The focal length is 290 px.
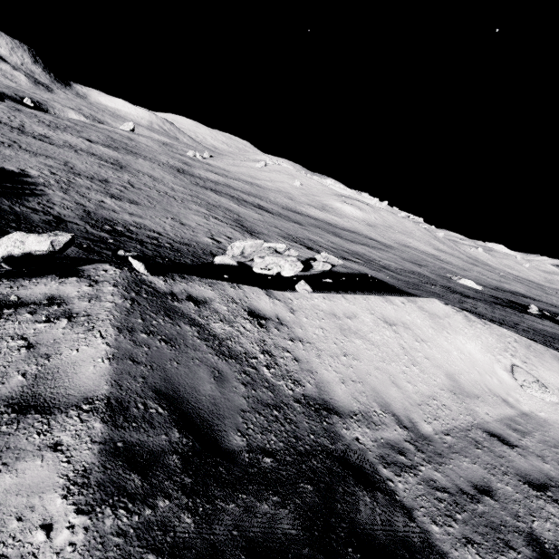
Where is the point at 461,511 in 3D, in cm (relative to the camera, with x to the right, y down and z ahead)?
(261, 332, 418)

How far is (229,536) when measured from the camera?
8.22 ft

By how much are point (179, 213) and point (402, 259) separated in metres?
48.9

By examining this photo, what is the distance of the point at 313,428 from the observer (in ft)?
14.8

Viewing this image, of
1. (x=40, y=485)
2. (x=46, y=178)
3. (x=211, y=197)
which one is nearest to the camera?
(x=40, y=485)

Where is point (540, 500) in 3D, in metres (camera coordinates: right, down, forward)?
(4.30, 3.64, 4.82)

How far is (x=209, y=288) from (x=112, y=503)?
427 centimetres

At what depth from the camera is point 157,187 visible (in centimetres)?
4311

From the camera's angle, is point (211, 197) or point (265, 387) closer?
point (265, 387)

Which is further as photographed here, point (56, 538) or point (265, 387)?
point (265, 387)

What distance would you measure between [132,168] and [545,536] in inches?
2321

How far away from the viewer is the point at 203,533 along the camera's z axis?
2428 millimetres

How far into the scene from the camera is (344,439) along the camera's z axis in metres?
4.70

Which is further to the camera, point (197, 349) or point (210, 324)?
point (210, 324)

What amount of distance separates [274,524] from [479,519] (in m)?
3.34

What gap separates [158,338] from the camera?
4358 millimetres

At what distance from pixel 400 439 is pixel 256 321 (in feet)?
11.3

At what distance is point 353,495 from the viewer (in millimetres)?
3702

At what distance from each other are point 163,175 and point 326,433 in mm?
60056

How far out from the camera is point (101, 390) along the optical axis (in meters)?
3.13

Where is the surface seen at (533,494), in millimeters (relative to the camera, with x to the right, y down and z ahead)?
(4258, 3604, 4908)

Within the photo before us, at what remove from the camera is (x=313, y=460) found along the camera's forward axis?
3.92 metres

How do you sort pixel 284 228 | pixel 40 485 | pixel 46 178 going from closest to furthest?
pixel 40 485 < pixel 46 178 < pixel 284 228
